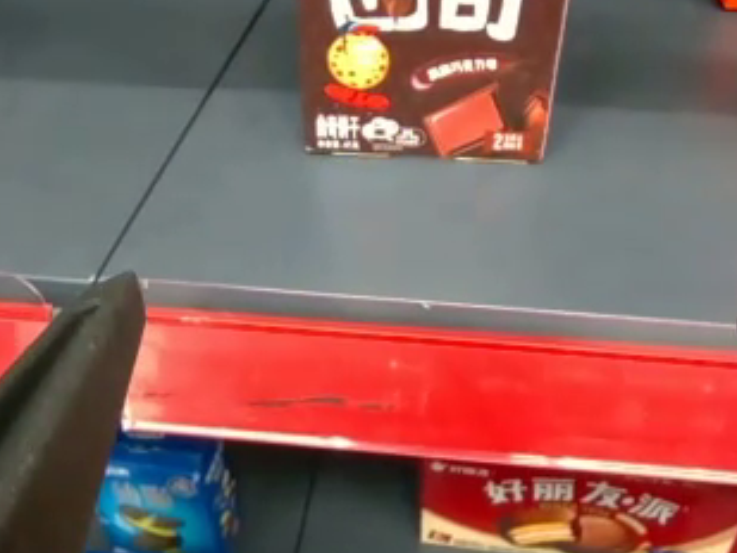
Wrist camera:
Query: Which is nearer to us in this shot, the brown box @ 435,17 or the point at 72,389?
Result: point at 72,389
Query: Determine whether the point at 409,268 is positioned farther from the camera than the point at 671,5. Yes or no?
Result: No
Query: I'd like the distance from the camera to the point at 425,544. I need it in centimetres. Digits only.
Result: 65.5
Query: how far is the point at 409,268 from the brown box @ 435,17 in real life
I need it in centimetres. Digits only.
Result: 9.0
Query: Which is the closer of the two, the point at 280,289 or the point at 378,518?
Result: point at 280,289
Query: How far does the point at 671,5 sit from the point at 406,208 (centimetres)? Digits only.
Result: 25.7
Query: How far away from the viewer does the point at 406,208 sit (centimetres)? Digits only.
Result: 28.1
